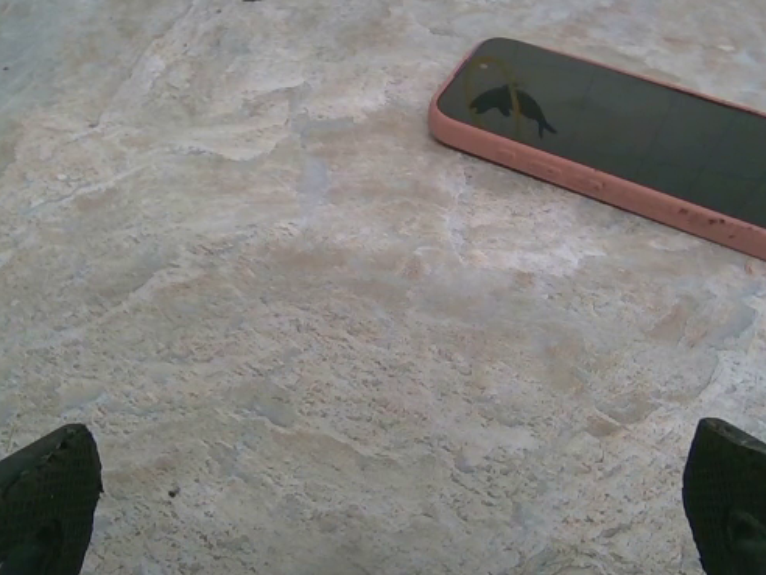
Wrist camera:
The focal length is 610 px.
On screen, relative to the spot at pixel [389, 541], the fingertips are higher.
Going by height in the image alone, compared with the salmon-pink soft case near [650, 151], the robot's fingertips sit lower.
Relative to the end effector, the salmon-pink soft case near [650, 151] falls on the right.
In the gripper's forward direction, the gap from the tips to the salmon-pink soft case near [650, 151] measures 0.135 m.
